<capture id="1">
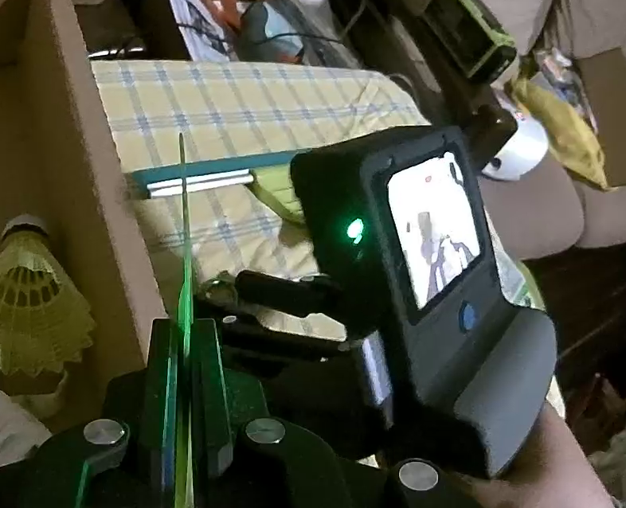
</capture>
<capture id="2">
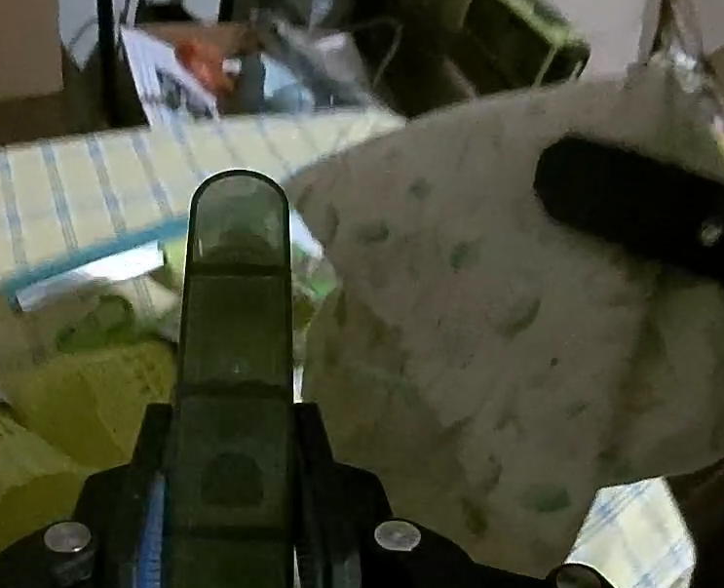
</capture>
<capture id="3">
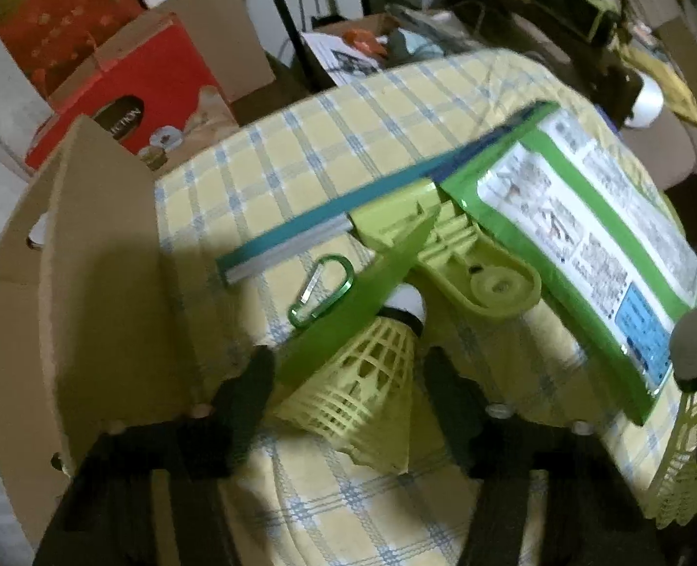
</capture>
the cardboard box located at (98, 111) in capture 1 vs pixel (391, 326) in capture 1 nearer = pixel (391, 326) in capture 1
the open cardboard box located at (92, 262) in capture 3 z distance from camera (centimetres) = 10
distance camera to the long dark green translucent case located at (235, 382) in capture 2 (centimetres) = 11
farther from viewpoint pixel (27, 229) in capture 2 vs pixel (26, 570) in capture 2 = pixel (27, 229) in capture 2
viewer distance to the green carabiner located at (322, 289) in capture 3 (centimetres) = 14
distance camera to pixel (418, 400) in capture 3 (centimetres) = 12
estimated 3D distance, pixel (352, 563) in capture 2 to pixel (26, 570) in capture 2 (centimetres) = 4
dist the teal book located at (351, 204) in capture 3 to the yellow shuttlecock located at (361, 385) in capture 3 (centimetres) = 9
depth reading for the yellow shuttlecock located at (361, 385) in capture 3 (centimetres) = 10
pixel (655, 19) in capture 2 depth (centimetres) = 89
